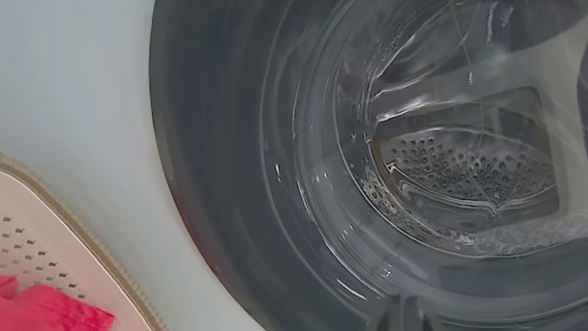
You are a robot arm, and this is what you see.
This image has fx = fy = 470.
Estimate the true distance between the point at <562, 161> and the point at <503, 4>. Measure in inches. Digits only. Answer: 5
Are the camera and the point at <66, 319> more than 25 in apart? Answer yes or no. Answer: No
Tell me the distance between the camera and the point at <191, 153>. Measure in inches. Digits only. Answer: 14
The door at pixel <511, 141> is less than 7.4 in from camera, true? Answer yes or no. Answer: No
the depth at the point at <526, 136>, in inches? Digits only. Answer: 13
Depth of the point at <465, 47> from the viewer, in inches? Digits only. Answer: 12
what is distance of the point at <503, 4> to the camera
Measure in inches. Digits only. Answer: 12
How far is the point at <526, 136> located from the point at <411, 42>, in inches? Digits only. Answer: 4
